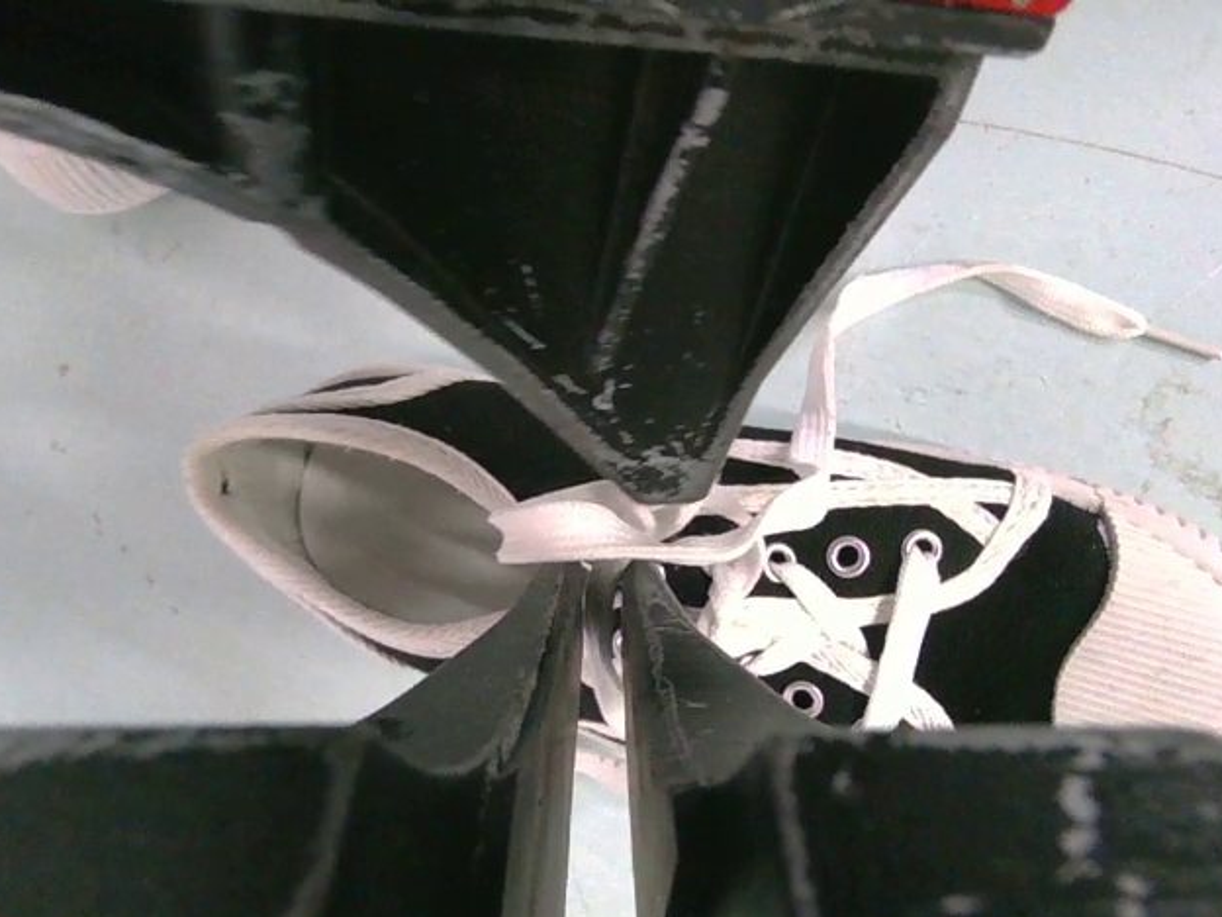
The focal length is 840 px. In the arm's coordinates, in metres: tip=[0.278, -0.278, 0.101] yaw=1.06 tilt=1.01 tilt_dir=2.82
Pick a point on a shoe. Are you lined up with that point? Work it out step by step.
Shoe: at (939, 588)
Spot straight below the gripper: (593, 572)
Error right in the image ≈ 0.061 m
Error up in the image ≈ -0.004 m
Image right, in the arm's axes = (cos(yaw), sin(yaw)) = (cos(1.06), sin(1.06)) = (0.489, 0.872)
Image up, in the arm's axes = (-sin(yaw), cos(yaw)) = (-0.872, 0.489)
Move = error right × image right + error up × image up = 0.061 × (0.489, 0.872) + (-0.004) × (-0.872, 0.489) = (0.033, 0.051) m
Target = tip + move = (0.278, -0.278) + (0.033, 0.051) = (0.311, -0.227) m
Distance to move = √(0.033² + 0.051²) = 0.061 m
Lined up (within 0.02 m)? 0.061 ≥ 0.02, so no
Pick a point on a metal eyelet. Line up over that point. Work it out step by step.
Metal eyelet: at (846, 553)
Spot straight below the gripper: (593, 572)
Error right in the image ≈ 0.043 m
Error up in the image ≈ 0.003 m
Image right, in the arm's axes = (cos(yaw), sin(yaw)) = (cos(1.06), sin(1.06)) = (0.489, 0.872)
Image up, in the arm's axes = (-sin(yaw), cos(yaw)) = (-0.872, 0.489)
Move = error right × image right + error up × image up = 0.043 × (0.489, 0.872) + 0.003 × (-0.872, 0.489) = (0.018, 0.039) m
Target = tip + move = (0.278, -0.278) + (0.018, 0.039) = (0.296, -0.239) m
Distance to move = √(0.018² + 0.039²) = 0.043 m
Lined up already (within 0.02 m)? 0.043 ≥ 0.02, so no
